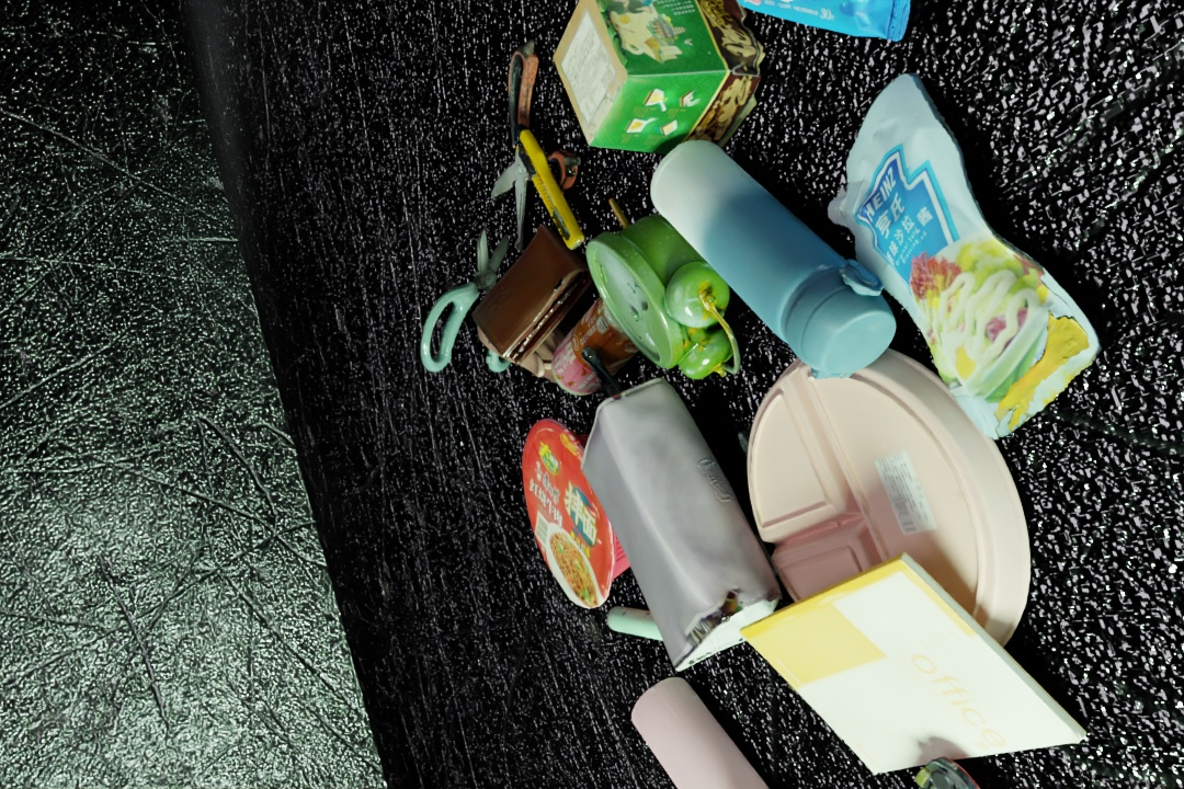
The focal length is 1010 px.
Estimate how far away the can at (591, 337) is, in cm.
91.1
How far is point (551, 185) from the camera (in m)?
0.950
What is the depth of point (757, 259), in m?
0.624
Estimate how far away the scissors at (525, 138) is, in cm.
101.8
